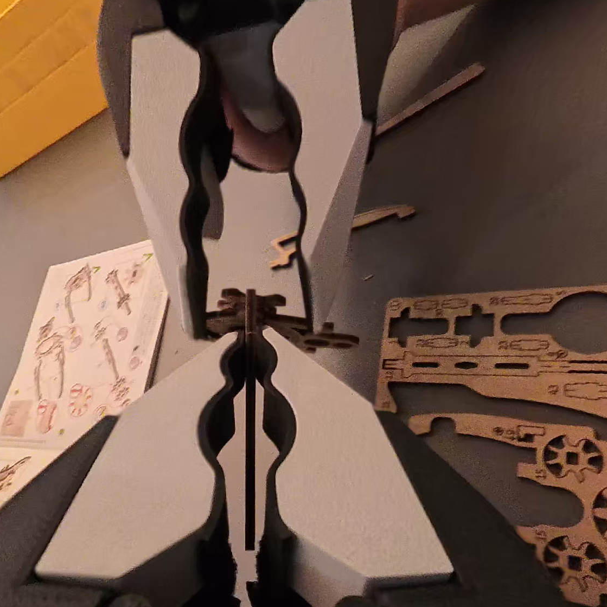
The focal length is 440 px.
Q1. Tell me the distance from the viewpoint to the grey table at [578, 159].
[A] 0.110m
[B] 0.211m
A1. [B] 0.211m

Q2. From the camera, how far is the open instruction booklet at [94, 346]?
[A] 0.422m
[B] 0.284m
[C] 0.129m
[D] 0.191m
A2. [B] 0.284m

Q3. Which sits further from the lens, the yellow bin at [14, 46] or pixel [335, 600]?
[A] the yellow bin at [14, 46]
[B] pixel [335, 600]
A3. [A] the yellow bin at [14, 46]

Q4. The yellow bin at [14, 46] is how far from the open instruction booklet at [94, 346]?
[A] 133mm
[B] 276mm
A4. [B] 276mm

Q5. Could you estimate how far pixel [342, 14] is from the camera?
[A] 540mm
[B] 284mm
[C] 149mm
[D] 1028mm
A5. [C] 149mm

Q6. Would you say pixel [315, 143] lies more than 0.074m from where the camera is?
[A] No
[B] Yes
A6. [B] Yes

